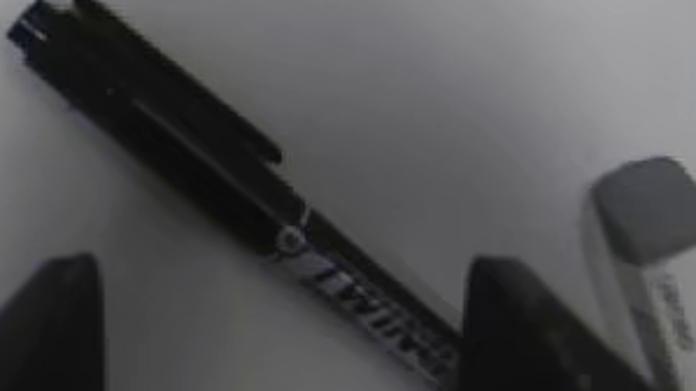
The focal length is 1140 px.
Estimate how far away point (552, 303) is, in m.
0.106
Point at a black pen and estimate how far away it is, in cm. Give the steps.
Pixel: (103, 66)
Edges: (222, 223), (279, 152)
Size in pixels = √((279 - 222)² + (223 - 152)²) = 91 px
True size ≈ 1.4 cm
Depth = focal length × true size / size in pixels = 1140 × 1.4 / 91 = 17.5 cm
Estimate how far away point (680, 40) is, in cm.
18.8
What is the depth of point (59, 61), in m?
0.165
